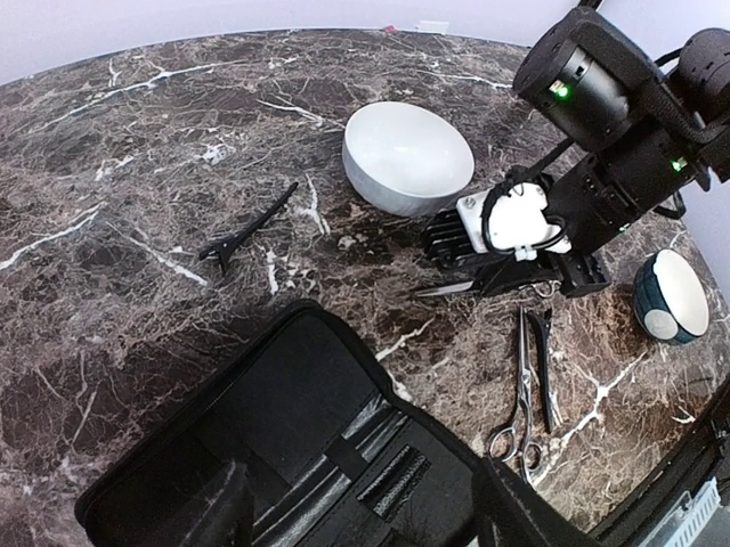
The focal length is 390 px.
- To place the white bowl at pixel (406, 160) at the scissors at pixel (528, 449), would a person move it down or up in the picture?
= down
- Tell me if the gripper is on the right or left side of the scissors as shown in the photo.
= left
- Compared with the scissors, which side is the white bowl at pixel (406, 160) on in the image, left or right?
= left
